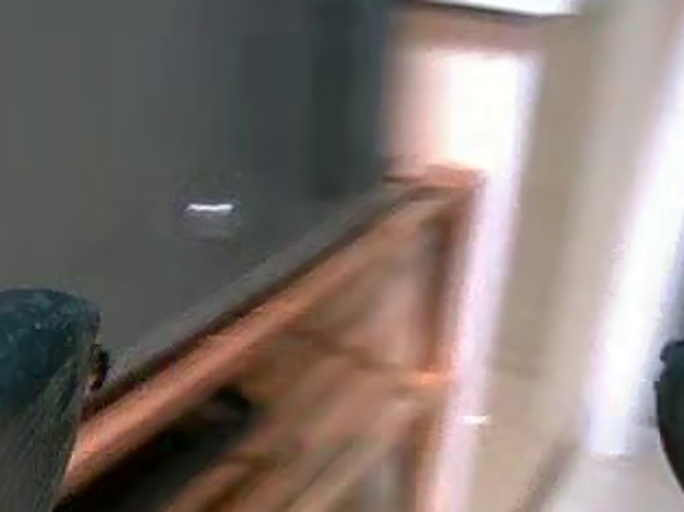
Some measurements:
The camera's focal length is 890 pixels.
Q: Where along the depth axis is the surface at (x=558, y=323), counting from the camera? In mm, please. Format: JSON
A: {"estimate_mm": 928}
Q: How far is the surface at (x=11, y=469) away from the surface at (x=323, y=497)? In mm, please. Format: JSON
A: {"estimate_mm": 601}
Q: Report the depth value at the surface at (x=515, y=27). In mm, please. Format: JSON
A: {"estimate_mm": 582}
Q: The surface at (x=11, y=469) is it farther from camera than the surface at (x=554, y=382)? Format: JSON
A: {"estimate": false}
Q: closer one? the surface at (x=251, y=269) / the surface at (x=578, y=384)
Format: JSON
A: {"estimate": "surface at (x=251, y=269)"}
Q: I'd like the distance from the camera to the surface at (x=323, y=497). In mm, please. Format: JSON
A: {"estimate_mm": 654}
Q: Taking depth into account, what's the distance between the surface at (x=515, y=27) and the surface at (x=578, y=384)? In mm, please. Format: JSON
A: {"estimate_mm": 663}
